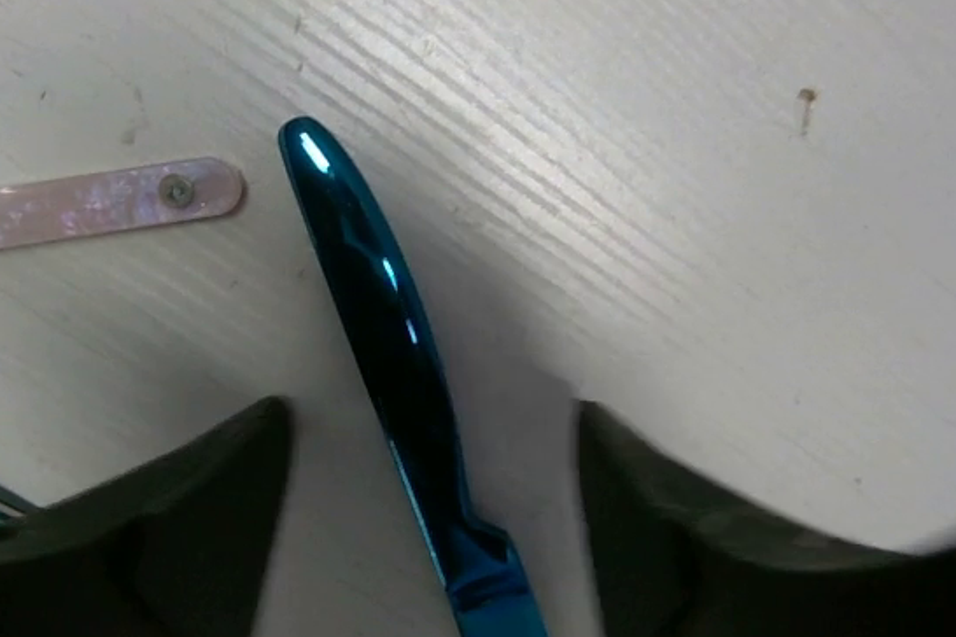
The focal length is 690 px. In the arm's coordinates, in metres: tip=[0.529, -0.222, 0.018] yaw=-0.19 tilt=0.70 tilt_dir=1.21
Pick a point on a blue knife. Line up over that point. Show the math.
Blue knife: at (365, 266)
Spot straight below the gripper: (429, 411)
Error right in the picture ≈ -0.013 m
Error up in the picture ≈ 0.031 m
Picture right, in the arm's axes = (cos(yaw), sin(yaw)) = (cos(-0.19), sin(-0.19)) = (0.982, -0.189)
Picture up, in the arm's axes = (-sin(yaw), cos(yaw)) = (0.189, 0.982)
Move = error right * picture right + error up * picture up = -0.013 * (0.982, -0.189) + 0.031 * (0.189, 0.982) = (-0.007, 0.033) m
Target = tip + move = (0.529, -0.222) + (-0.007, 0.033) = (0.522, -0.189) m
Distance to move = sqrt((-0.007)^2 + 0.033^2) = 0.034 m
Lined up already (within 0.02 m)? 0.034 >= 0.02, so no
